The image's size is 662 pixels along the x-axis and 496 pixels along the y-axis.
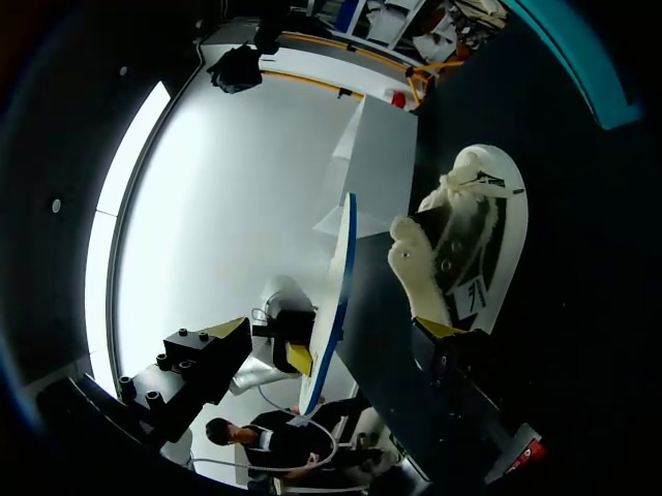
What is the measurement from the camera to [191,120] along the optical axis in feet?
4.786

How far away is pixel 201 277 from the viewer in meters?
1.401

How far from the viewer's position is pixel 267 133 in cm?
152.7

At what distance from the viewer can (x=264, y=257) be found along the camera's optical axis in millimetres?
1500

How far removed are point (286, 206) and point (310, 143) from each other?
1.777ft

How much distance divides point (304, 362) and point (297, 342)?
4.6cm

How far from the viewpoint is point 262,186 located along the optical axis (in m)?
1.514

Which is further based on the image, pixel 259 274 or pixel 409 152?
pixel 259 274

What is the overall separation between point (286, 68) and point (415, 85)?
1.233 meters

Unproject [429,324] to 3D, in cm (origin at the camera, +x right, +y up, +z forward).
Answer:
(4.9, -3.9, 9.4)

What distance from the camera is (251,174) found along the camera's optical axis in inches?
59.22

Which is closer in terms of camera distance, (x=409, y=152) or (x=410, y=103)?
(x=409, y=152)

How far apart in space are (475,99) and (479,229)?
260 millimetres

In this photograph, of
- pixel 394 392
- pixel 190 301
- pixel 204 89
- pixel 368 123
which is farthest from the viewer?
pixel 204 89

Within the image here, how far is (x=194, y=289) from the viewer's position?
1.383 meters

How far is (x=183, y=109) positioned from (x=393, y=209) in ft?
7.362

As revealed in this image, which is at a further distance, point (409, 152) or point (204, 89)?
point (204, 89)

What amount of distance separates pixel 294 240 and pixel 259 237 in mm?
255

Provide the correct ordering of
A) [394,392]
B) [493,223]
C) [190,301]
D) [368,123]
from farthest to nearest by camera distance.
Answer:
[190,301] → [368,123] → [394,392] → [493,223]

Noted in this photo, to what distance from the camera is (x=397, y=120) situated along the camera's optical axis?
0.426m

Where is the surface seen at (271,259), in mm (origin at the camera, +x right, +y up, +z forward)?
(-421, -108, 1508)

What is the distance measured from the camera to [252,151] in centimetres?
150.9

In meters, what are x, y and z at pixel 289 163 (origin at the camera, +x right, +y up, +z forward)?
(-0.314, 0.610, 1.547)
